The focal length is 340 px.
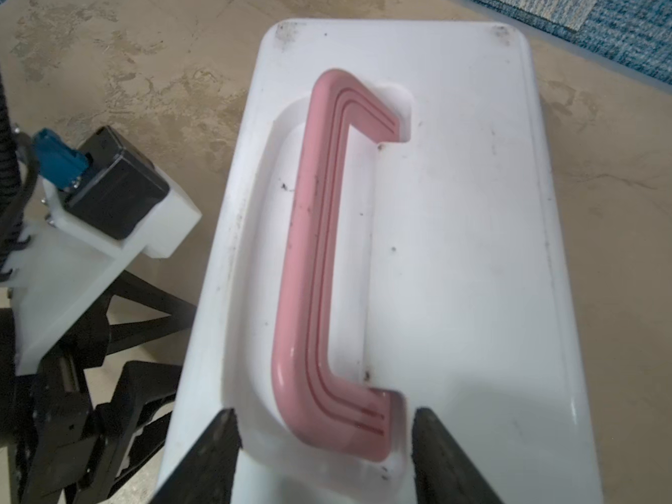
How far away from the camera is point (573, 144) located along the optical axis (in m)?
0.30

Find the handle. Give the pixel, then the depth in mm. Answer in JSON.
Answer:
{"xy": [318, 254], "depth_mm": 114}

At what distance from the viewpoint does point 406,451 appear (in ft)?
0.37

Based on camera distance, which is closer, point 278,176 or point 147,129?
point 278,176

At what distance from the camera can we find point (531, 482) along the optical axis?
4.16 inches

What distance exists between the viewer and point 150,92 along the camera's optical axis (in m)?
0.34

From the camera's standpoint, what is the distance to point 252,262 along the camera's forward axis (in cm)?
13.8

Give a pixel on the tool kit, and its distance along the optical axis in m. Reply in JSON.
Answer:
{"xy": [464, 264], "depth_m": 0.128}

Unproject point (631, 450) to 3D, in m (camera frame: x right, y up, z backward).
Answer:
(0.180, -0.113, -0.218)

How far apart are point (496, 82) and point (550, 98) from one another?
0.683 feet

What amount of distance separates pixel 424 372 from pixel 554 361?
4.3 centimetres

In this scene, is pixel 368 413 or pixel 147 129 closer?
pixel 368 413

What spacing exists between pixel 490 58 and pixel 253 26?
30.4cm

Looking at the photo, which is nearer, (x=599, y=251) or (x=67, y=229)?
(x=67, y=229)

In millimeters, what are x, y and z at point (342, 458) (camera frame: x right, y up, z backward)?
(2, -63, -114)

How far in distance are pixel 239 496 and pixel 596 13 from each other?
1.535 feet

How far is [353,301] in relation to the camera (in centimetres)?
12.7

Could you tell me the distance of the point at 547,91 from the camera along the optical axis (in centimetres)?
31.8

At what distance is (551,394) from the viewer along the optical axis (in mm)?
113
